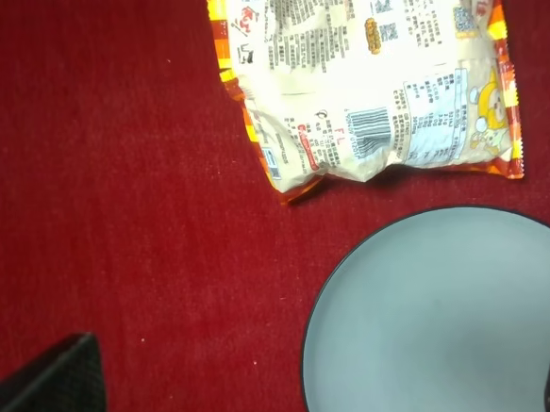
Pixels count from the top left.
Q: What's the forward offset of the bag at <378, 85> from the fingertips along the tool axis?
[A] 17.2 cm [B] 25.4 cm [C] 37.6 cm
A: B
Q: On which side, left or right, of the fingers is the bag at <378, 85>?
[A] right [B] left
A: A
